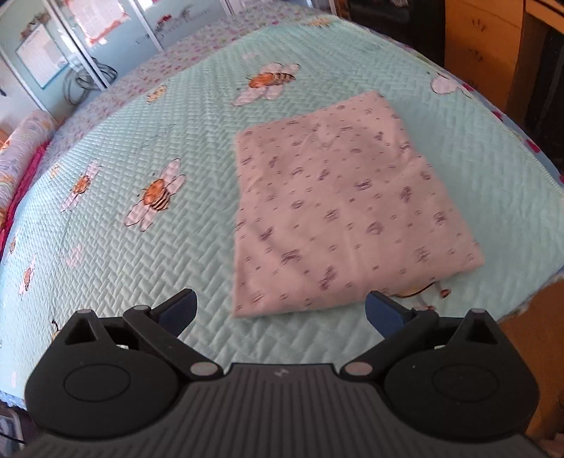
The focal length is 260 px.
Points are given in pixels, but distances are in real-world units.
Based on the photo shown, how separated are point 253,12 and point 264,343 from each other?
1437 mm

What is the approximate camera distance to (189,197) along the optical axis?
347 millimetres

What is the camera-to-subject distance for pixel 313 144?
32.9 cm

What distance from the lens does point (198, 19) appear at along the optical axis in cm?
155.7

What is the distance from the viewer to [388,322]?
10.2 cm

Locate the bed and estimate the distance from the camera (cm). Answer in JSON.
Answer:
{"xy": [141, 141], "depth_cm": 51.2}

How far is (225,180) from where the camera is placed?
343 mm

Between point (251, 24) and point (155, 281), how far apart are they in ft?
3.480

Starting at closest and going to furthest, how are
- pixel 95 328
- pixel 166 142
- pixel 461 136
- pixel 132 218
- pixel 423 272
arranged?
pixel 95 328 < pixel 423 272 < pixel 461 136 < pixel 132 218 < pixel 166 142

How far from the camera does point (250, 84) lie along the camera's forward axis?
491mm

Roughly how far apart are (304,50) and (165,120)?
1.209 feet

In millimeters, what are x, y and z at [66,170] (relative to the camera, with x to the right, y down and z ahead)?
(-745, -211, 647)

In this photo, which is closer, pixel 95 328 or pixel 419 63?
pixel 95 328

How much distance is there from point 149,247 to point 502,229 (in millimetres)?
429

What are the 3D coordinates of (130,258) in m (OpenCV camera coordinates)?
(-0.222, 0.038, 0.330)

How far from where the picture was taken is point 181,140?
44.2 cm

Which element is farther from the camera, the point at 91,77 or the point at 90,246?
the point at 91,77

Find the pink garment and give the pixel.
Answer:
(349, 208)

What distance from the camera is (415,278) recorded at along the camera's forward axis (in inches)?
8.07
